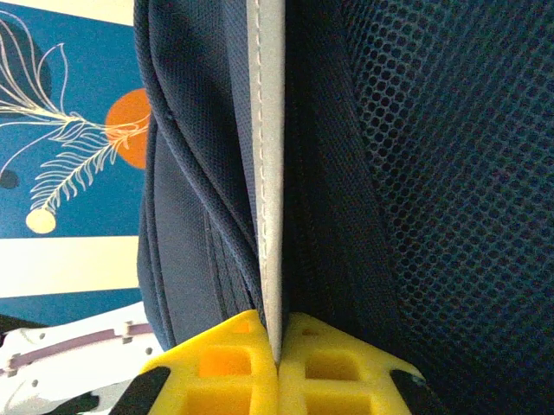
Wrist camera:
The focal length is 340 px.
<question>Report the depth value at pixel x=134, y=308. Tell me briefly.</question>
<answer>The camera is 26.8 cm from pixel x=134, y=308.</answer>
<question>I want to know how far pixel x=233, y=151 is from pixel x=84, y=133. Tell me briefly.</question>
<answer>Estimated: 66.9 cm.</answer>
<question>Using depth, how far is pixel x=51, y=103 from pixel x=134, y=308? Tell me briefly.</question>
<answer>It comes to 53.2 cm.</answer>
<question>How far apart, point to point, are pixel x=544, y=275 and pixel x=31, y=332? Tell me briefly.</question>
<answer>My estimate is 33.9 cm.</answer>
